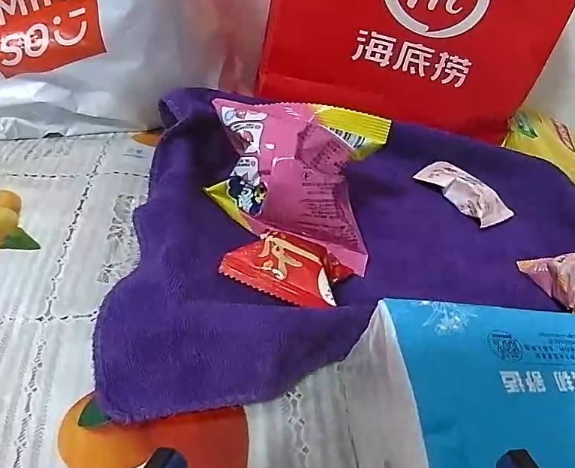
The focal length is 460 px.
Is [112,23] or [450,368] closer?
[450,368]

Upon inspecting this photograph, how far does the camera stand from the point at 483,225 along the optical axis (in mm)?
321

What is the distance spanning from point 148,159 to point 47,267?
0.115 metres

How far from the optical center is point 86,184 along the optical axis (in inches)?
11.37

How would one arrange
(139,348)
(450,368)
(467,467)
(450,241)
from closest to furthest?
(467,467)
(450,368)
(139,348)
(450,241)

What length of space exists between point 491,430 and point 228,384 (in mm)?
105

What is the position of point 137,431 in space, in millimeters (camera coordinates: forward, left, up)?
(171, 64, -78)

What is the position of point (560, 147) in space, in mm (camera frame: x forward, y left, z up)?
(425, -283, 106)

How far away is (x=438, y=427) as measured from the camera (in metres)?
0.134

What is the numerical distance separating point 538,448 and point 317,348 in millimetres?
101

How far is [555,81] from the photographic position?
0.471 m

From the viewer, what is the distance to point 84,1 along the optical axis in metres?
0.260

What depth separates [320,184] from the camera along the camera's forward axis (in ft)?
0.805

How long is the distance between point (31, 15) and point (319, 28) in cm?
21.0

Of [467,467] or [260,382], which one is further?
[260,382]

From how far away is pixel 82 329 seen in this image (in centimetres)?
20.5

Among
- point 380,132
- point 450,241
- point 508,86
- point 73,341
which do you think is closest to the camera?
point 73,341

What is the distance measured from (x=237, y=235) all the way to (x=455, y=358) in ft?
0.448

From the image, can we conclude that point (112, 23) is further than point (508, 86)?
No

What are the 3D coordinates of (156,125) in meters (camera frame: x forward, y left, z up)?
(0.351, 0.104, 0.088)

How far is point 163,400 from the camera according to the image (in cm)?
17.5

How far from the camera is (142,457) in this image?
163mm

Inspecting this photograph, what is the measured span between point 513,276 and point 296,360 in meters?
0.185
